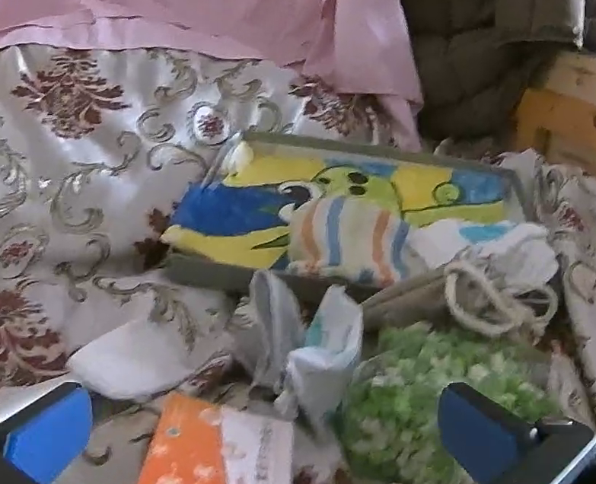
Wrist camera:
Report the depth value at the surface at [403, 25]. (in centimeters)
83.7 cm
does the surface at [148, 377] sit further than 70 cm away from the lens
No
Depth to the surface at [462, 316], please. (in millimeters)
343 mm
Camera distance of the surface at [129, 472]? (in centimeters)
29.9 cm
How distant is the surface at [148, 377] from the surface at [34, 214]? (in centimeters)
28.4 cm
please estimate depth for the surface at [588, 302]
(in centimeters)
44.6 cm
